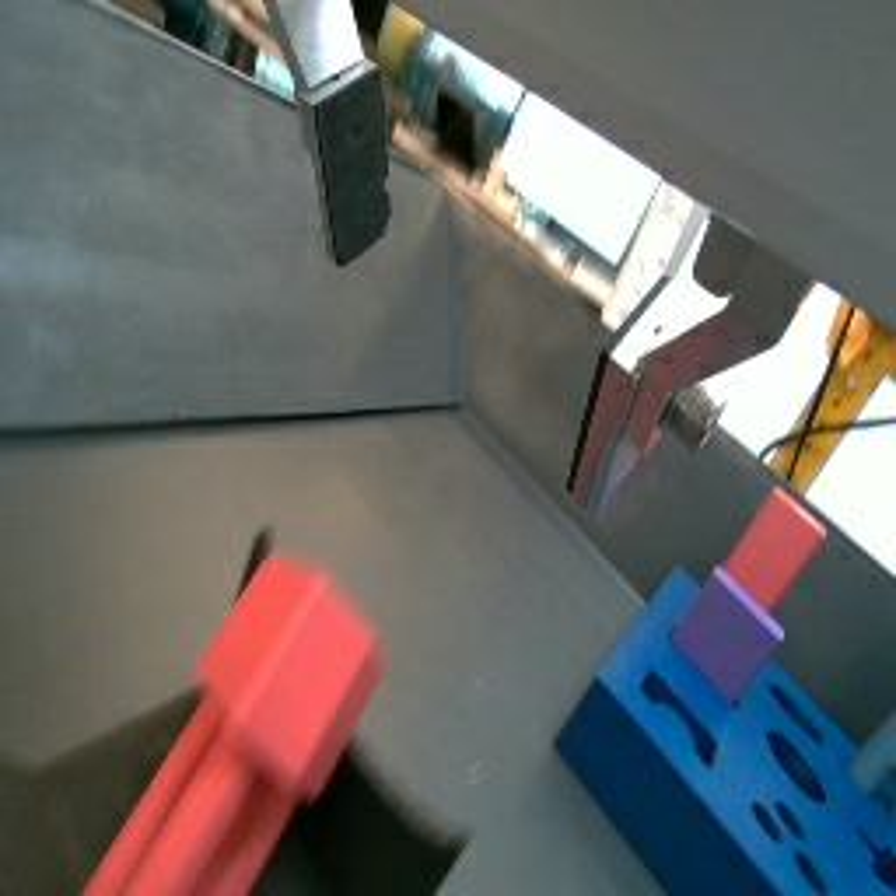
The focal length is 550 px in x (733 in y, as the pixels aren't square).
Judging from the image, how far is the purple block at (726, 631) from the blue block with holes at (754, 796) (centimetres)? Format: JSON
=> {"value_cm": 8.5}
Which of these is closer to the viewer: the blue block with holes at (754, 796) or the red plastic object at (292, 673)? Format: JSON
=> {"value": "red plastic object"}
